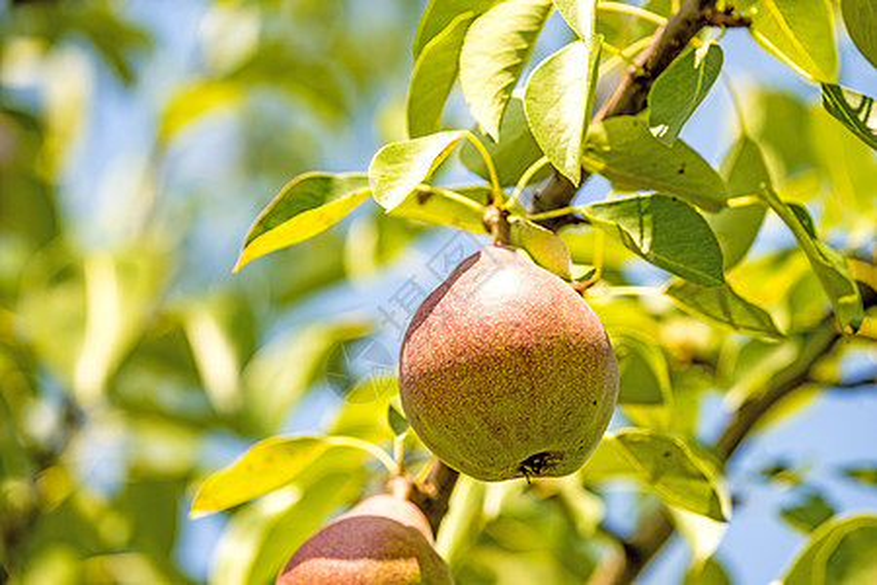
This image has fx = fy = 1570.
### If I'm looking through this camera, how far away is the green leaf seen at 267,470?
54.6 cm

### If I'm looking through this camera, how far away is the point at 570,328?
44.0 cm

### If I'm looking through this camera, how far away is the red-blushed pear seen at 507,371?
43.5 cm

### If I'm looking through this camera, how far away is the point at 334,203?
49.0 cm

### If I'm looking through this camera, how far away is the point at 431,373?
44.2 cm

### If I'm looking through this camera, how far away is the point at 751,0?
48.8 cm

